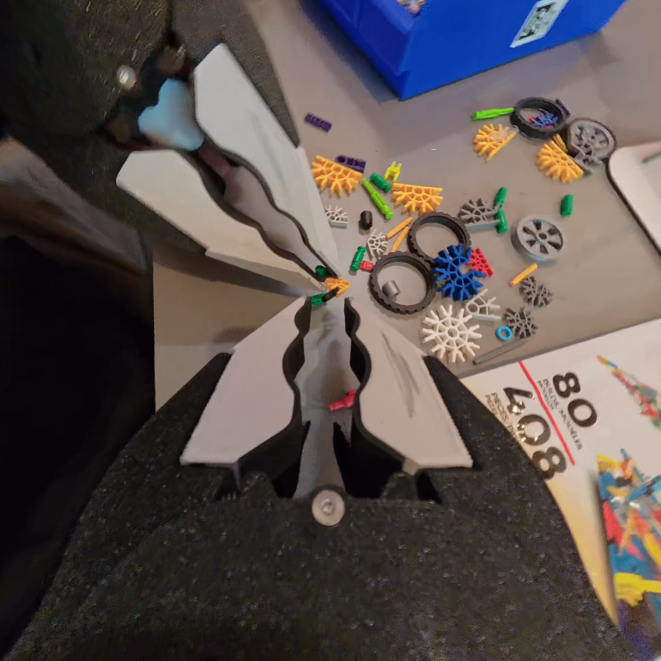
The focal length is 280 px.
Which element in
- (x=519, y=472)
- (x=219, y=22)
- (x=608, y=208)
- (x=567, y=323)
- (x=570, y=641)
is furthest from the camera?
(x=608, y=208)

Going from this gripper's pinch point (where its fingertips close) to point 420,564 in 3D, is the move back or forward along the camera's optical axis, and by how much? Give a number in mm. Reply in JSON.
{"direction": "back", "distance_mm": 108}

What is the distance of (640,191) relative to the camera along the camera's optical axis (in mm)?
225

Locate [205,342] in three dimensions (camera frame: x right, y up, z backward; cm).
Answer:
(-7.6, -0.7, -16.8)

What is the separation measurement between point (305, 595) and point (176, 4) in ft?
0.537

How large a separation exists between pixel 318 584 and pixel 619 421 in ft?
0.685

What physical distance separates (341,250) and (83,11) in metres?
0.143

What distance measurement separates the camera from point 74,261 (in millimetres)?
264

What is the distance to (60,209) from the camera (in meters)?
0.265

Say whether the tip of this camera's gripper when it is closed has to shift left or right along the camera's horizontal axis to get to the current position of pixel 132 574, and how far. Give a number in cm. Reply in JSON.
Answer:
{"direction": "left", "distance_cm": 3.1}

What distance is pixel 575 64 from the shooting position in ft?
0.898

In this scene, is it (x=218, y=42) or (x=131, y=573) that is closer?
(x=131, y=573)

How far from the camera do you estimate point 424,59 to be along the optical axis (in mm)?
211

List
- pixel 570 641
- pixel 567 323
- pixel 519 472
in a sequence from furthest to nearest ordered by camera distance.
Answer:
1. pixel 567 323
2. pixel 519 472
3. pixel 570 641

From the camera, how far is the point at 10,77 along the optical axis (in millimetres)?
90

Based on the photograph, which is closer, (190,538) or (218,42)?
(190,538)

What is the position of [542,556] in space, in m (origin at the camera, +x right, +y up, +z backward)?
(0.037, -0.040, -0.049)

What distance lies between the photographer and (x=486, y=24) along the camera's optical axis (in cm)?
21.1

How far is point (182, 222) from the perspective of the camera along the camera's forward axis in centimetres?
12.1

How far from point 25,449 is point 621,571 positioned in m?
0.286

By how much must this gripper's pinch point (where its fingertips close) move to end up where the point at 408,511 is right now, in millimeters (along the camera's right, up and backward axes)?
(14, -48, 101)

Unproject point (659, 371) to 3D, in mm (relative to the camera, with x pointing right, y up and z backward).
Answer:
(208, -26, -176)

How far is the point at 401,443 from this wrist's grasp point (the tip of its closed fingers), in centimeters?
9.6

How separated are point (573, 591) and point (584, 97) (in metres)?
0.392

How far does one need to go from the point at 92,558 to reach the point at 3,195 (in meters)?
0.339

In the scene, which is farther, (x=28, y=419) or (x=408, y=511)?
(x=28, y=419)

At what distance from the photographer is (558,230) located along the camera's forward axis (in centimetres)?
20.5
